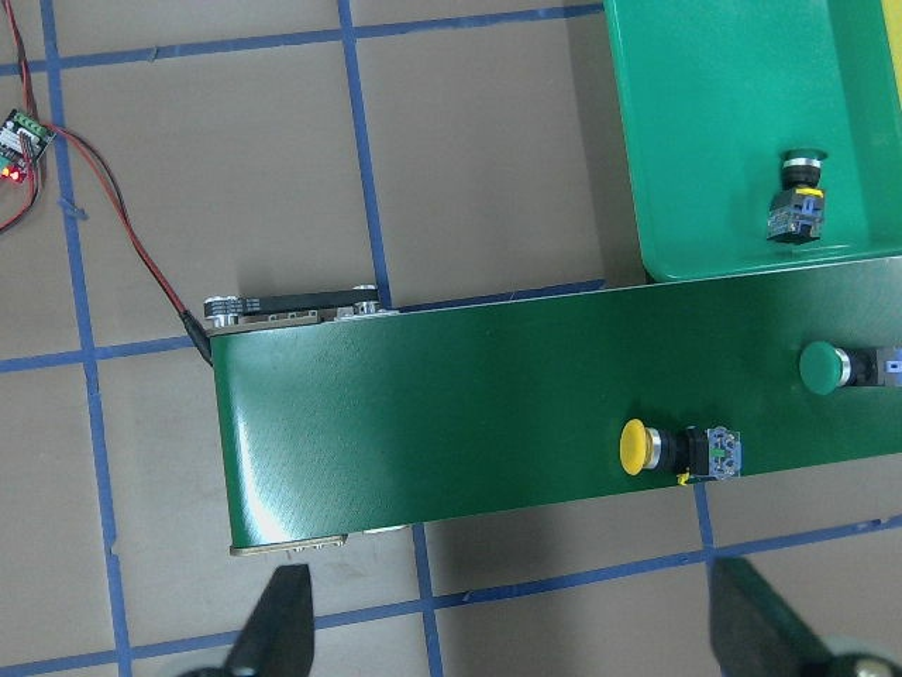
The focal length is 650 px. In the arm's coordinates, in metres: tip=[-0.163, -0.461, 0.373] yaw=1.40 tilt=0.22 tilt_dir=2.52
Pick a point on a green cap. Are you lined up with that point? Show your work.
Green cap: at (819, 366)
Going straight down, the gripper lands at: (436, 458)
Offset right in the picture ≈ 0.280 m
Offset up in the picture ≈ 0.059 m
Picture right, in the arm's axes = (cos(yaw), sin(yaw)) = (cos(1.40), sin(1.40)) = (0.170, 0.985)
Picture up, in the arm's axes = (-sin(yaw), cos(yaw)) = (-0.985, 0.170)
Move = offset right × picture right + offset up × picture up = 0.280 × (0.170, 0.985) + 0.059 × (-0.985, 0.170) = (-0.011, 0.286) m
Goal = tip + move = (-0.163, -0.461) + (-0.011, 0.286) = (-0.174, -0.175) m
Distance to move = √((-0.011)² + 0.286²) = 0.286 m
Lined up (within 0.02 m)? 0.286 ≥ 0.02, so no
